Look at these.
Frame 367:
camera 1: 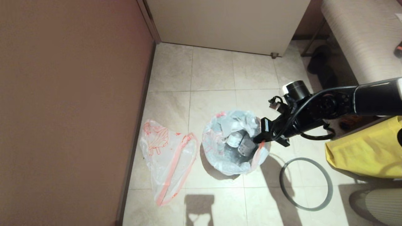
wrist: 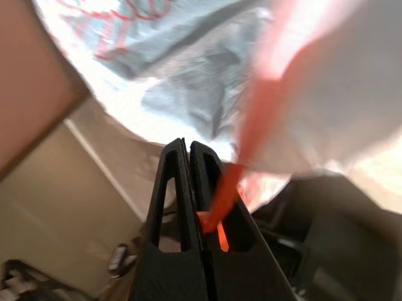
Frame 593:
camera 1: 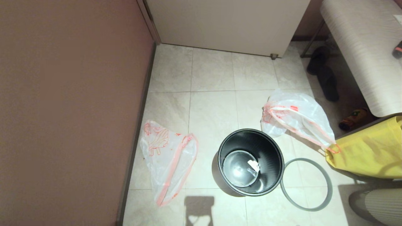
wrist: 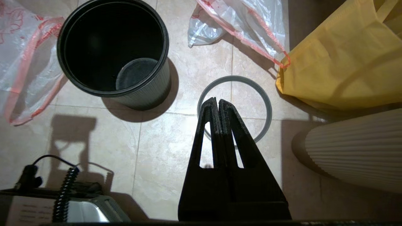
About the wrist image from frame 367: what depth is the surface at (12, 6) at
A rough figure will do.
about 611 millimeters
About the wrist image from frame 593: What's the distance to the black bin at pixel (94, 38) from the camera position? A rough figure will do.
about 543 millimeters
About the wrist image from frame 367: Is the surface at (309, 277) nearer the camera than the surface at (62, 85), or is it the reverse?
the surface at (309, 277)
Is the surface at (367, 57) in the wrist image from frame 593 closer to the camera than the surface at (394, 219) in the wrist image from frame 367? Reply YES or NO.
YES
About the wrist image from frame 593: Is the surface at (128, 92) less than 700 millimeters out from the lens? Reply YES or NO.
YES
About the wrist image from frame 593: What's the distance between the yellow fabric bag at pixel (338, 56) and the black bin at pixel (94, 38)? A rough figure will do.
about 627 millimeters
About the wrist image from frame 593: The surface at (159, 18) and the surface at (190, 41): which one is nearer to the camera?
the surface at (159, 18)
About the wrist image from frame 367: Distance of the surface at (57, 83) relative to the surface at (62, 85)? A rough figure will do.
about 13 millimeters
